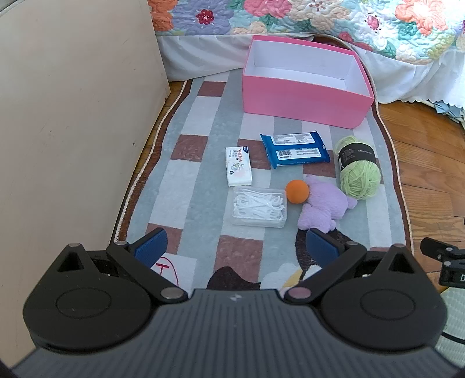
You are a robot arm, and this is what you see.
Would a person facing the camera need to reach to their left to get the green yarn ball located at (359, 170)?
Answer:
yes
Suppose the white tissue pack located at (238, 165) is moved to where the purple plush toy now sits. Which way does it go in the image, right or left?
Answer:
right
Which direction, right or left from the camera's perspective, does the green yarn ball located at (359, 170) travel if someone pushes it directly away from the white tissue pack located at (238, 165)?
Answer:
right
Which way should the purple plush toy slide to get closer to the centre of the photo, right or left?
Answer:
left
